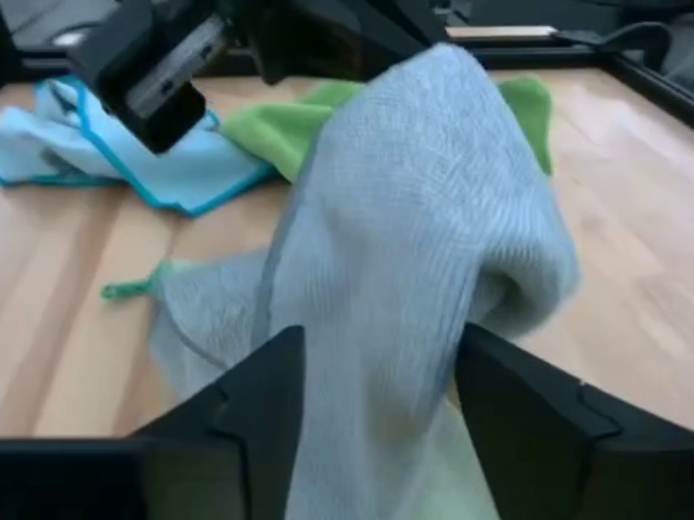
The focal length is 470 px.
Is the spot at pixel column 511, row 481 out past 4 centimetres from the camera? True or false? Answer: True
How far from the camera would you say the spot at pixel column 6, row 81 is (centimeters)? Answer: 51.8
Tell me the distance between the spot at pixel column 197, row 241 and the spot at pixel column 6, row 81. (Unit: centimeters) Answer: 39.4
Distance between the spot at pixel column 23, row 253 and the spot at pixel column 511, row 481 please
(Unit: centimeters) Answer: 33.8
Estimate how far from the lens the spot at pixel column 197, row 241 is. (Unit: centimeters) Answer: 32.3
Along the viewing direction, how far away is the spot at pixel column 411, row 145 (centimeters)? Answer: 11.9
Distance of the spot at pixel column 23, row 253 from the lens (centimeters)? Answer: 30.8
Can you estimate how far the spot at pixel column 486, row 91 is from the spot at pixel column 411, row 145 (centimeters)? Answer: 3.2
